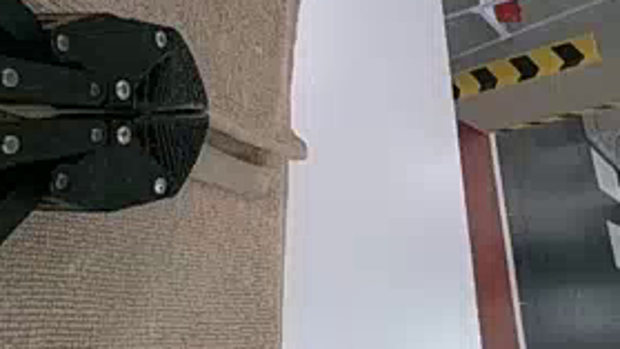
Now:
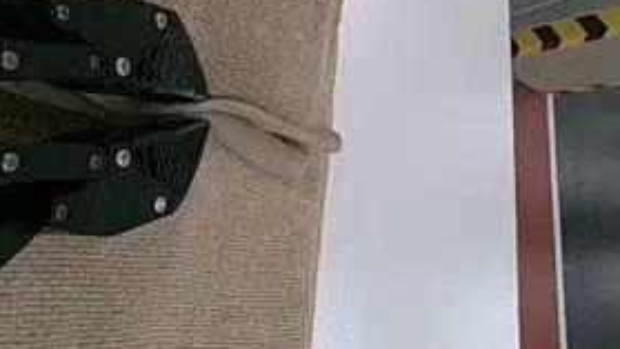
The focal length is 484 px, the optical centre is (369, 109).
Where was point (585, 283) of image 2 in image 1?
[542, 319]
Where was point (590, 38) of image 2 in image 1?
[523, 78]
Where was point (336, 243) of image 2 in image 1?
[298, 261]
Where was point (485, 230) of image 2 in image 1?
[439, 249]
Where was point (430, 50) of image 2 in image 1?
[375, 79]
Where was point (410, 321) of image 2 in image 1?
[373, 339]
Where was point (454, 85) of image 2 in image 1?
[400, 112]
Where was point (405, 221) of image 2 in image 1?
[363, 240]
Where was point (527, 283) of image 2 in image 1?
[487, 324]
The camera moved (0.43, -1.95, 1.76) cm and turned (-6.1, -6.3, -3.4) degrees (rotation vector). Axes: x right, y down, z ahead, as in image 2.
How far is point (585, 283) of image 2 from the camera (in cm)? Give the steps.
Same point in image 1: (542, 319)
Lens distortion: small
Corrected for the turn = (542, 319) rotated by (6.1, 6.3, 3.4) degrees = (584, 279)
Parallax in y = 279 - 283 = -4 px, too small to triangulate
Estimated depth ≈ 312.7 cm
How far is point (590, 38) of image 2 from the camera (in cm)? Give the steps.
Same point in image 1: (523, 78)
Lens distortion: small
Corrected for the turn = (523, 78) rotated by (6.1, 6.3, 3.4) degrees = (590, 35)
Parallax in y = 35 - 38 = -3 px, too small to triangulate
Estimated depth ≈ 200.9 cm
